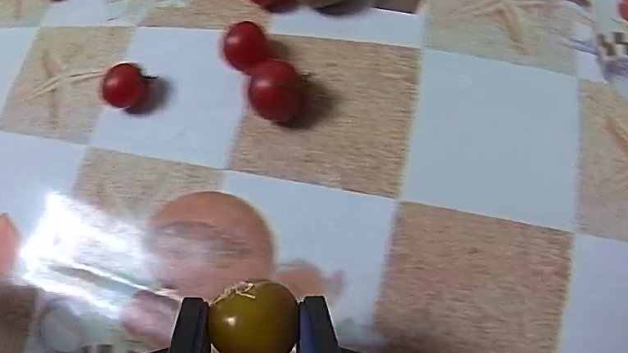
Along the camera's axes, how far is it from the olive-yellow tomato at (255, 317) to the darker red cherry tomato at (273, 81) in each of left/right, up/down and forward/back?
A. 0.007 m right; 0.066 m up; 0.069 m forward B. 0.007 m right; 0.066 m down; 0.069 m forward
A. 0.007 m right; 0.066 m up; 0.069 m forward
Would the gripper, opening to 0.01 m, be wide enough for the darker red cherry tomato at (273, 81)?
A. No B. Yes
A. No
